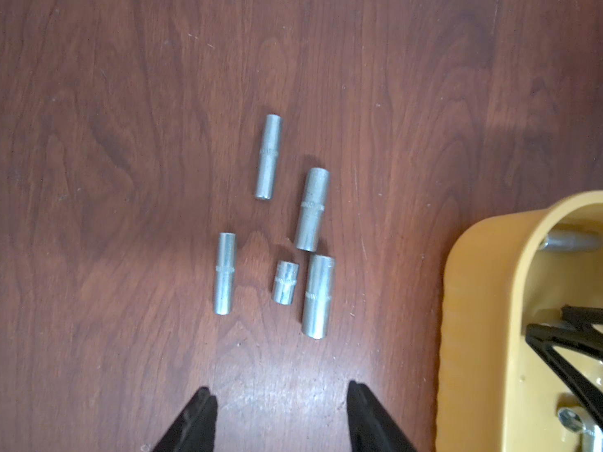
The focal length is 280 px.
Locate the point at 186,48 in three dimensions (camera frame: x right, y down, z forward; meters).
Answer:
(-0.071, -0.101, 0.166)

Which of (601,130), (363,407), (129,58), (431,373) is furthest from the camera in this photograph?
(601,130)

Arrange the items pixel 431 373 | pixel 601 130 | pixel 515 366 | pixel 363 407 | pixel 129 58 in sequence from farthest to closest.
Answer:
pixel 601 130, pixel 431 373, pixel 129 58, pixel 515 366, pixel 363 407

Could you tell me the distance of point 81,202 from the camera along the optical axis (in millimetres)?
156

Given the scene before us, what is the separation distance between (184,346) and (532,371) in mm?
256

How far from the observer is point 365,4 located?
0.620 feet

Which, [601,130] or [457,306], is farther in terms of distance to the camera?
[601,130]

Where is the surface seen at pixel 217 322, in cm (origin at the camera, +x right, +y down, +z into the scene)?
(-5.4, 5.8, 17.3)

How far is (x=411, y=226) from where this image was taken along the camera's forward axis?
0.199 metres

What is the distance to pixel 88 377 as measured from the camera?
0.518 feet

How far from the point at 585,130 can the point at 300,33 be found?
23.0 cm

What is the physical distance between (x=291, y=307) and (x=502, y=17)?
0.808ft

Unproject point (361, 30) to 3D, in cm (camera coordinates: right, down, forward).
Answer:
(3.9, -12.1, 18.9)

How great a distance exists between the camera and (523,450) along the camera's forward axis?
217 millimetres

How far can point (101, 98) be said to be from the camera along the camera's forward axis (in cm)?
15.7

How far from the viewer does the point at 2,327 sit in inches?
5.84

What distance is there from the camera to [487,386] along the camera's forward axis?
145 millimetres

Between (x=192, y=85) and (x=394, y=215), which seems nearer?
(x=192, y=85)

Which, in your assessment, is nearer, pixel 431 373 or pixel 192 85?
pixel 192 85

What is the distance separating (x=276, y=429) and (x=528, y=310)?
0.201 meters

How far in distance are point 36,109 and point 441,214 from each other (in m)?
0.262

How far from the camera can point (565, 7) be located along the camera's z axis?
0.725 feet

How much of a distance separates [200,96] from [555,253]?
10.81 inches
